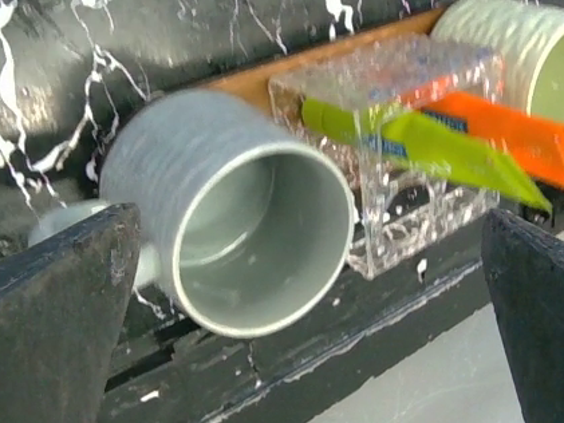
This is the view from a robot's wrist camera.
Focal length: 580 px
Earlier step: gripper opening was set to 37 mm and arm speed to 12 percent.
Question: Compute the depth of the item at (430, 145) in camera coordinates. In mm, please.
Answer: 255 mm

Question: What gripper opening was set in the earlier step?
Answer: 37 mm

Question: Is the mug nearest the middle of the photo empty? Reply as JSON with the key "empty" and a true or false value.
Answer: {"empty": true}

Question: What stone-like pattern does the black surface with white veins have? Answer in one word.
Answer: Marble

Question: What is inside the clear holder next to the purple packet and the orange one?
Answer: There is no purple packet; the one with the orange packet is lime green.

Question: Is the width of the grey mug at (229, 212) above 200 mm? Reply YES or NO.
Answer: NO

